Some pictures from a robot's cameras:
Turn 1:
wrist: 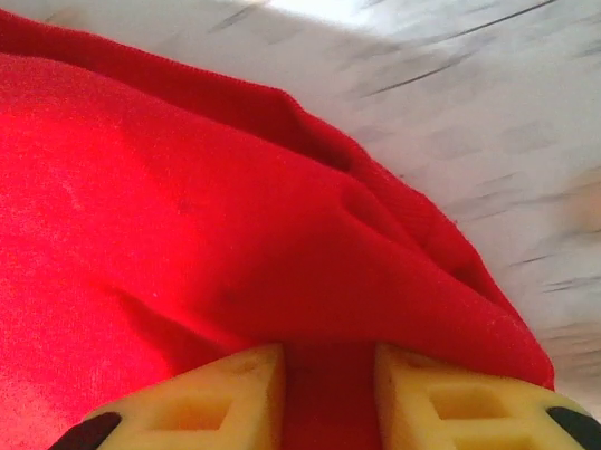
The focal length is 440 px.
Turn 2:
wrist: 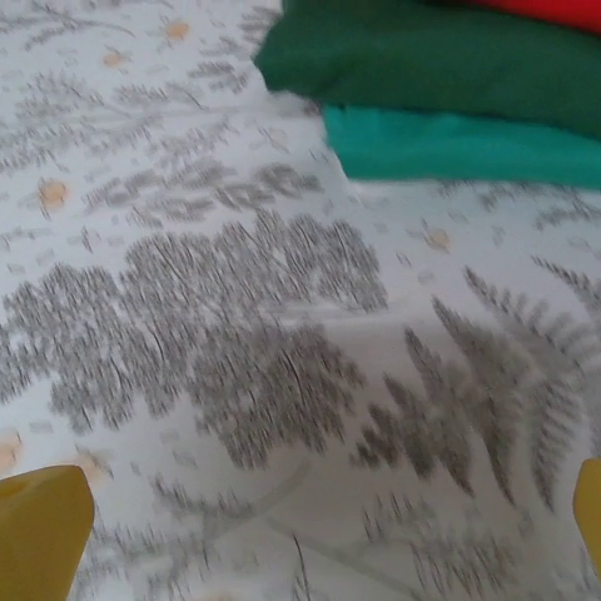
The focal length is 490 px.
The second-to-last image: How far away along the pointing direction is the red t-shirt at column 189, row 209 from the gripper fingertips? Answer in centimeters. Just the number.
0.8
